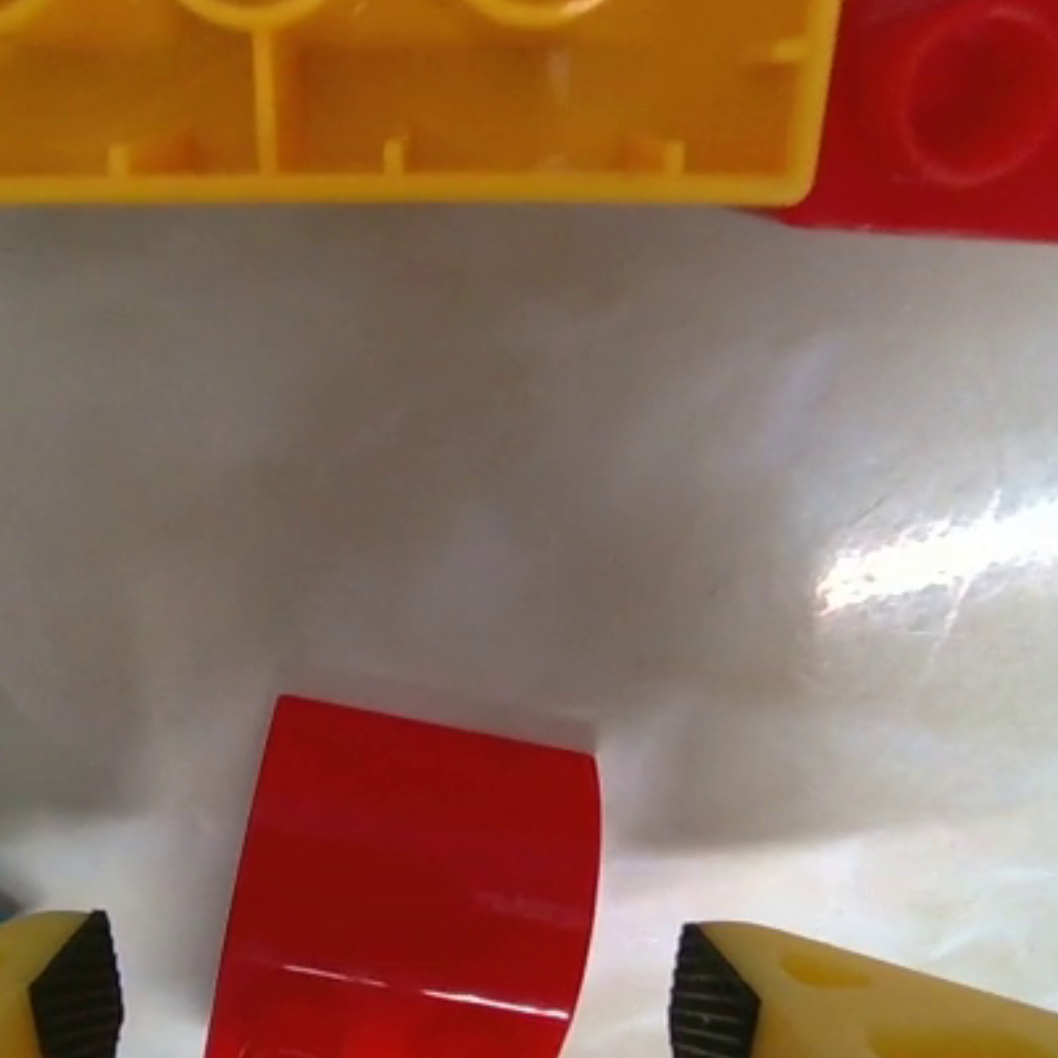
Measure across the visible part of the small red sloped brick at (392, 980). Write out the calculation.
True size: about 3.1 cm
Edges: (221, 948), (573, 1015)
Size in pixels = sqrt((573 - 221)^2 + (1015 - 948)^2) = 358 px
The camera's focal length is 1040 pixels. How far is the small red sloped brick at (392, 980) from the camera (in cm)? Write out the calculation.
Depth = focal length * true size / size in pixels = 1040 * 3.1 / 358 = 9.0 cm
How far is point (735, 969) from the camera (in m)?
0.080
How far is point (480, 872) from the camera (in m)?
0.090
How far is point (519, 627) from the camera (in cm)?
9.6
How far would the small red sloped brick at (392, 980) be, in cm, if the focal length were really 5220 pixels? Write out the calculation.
Depth = focal length * true size / size in pixels = 5220 * 3.1 / 358 = 45.2 cm
